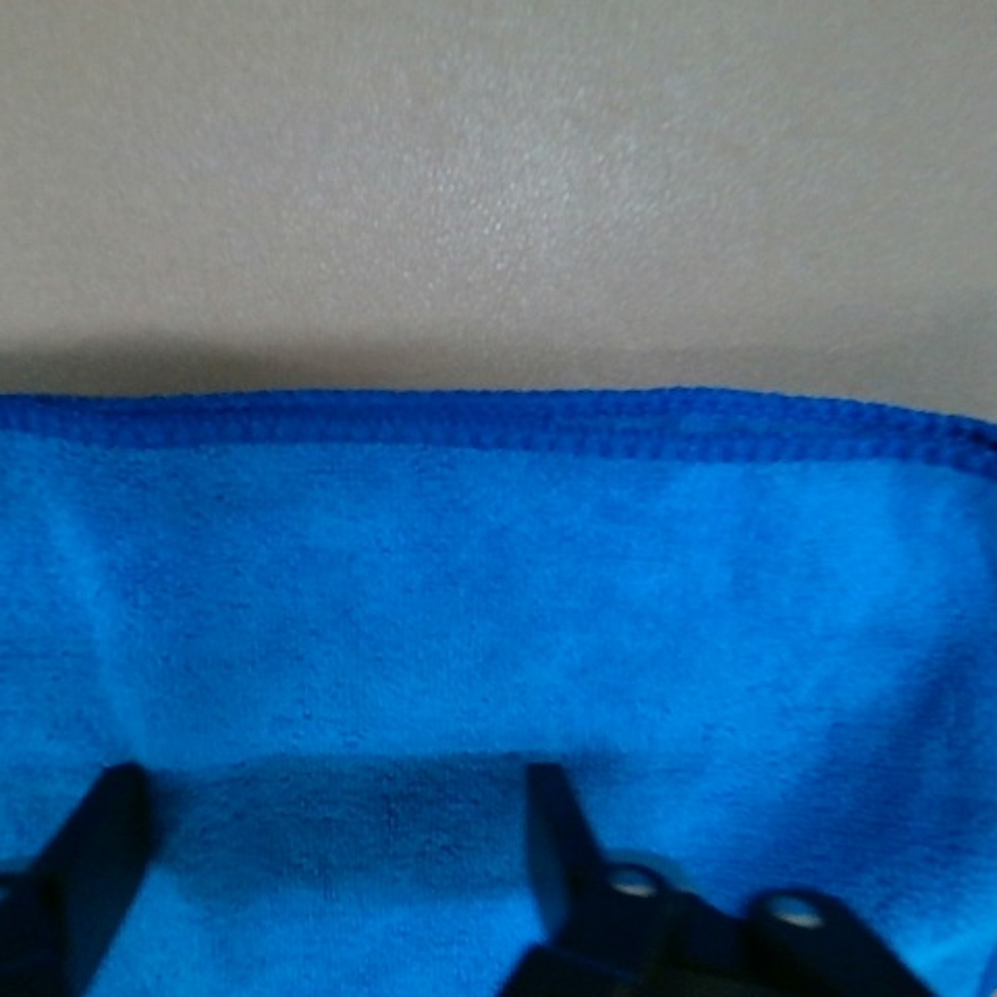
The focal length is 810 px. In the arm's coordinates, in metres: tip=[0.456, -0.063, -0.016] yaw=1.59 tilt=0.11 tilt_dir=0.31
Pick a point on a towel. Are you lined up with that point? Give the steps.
Towel: at (383, 582)
Where the gripper would land: (334, 794)
Gap right in the picture ≈ 0.011 m
Gap up in the picture ≈ 0.050 m
Picture right, in the arm's axes = (cos(yaw), sin(yaw)) = (cos(1.59), sin(1.59)) = (-0.019, 1.000)
Picture up, in the arm's axes = (-sin(yaw), cos(yaw)) = (-1.000, -0.019)
Move = gap right × picture right + gap up × picture up = 0.011 × (-0.019, 1.000) + 0.050 × (-1.000, -0.019) = (-0.050, 0.010) m
Target = tip + move = (0.456, -0.063) + (-0.050, 0.010) = (0.406, -0.053) m
Length of the move = √((-0.050)² + 0.010²) = 0.051 m
Lined up (within 0.02 m)? 0.051 ≥ 0.02, so no
